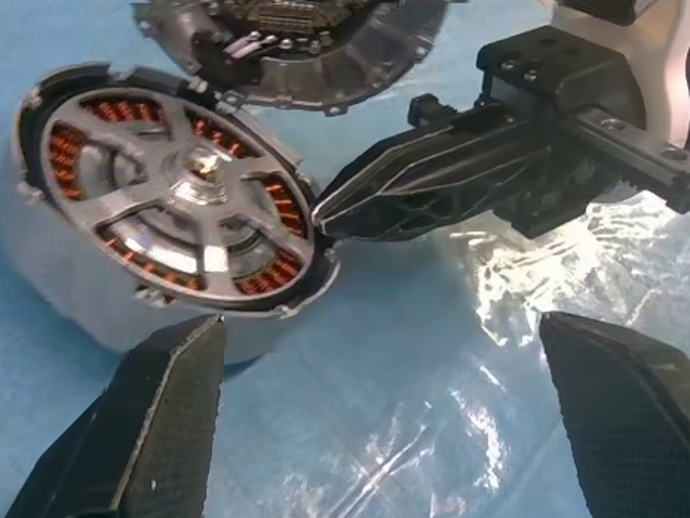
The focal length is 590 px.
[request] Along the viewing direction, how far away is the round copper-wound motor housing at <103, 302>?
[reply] 135 mm
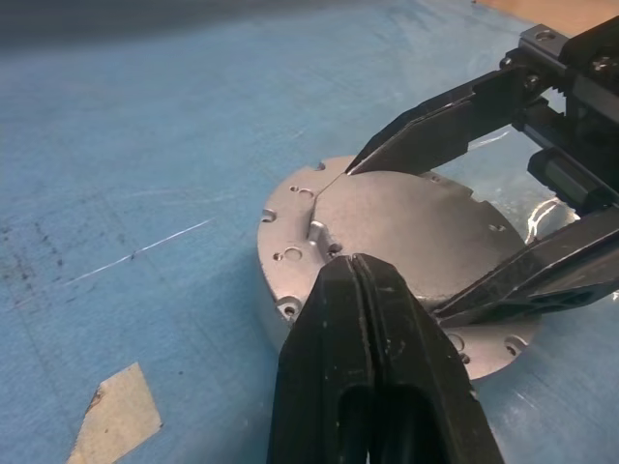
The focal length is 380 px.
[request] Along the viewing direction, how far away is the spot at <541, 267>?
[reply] 92 mm
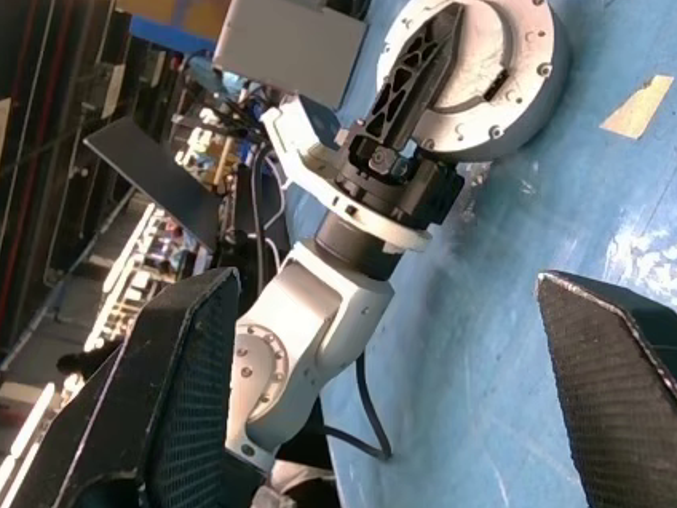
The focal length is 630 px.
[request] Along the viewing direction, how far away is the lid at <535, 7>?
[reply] 266 mm
